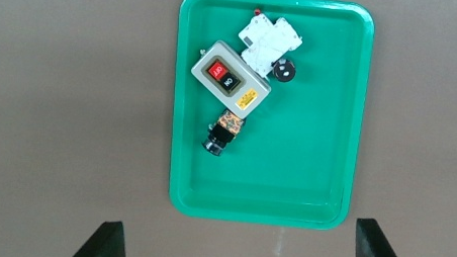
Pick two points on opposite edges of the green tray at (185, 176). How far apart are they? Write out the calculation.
Real size ≈ 26.3 cm
Edge pixels: (174, 99), (362, 118)
Size in pixels = √((362 - 174)² + (118 - 99)²) = 189 px
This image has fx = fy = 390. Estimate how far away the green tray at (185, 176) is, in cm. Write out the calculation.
Depth = focal length · real size / size in pixels = 390 · 26.3 / 189 = 54.3 cm
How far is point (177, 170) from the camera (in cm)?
56.7
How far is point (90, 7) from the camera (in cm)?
55.7
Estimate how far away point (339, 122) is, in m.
0.574
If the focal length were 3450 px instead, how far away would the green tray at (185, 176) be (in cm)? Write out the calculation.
Depth = focal length · real size / size in pixels = 3450 · 26.3 / 189 = 480.1 cm
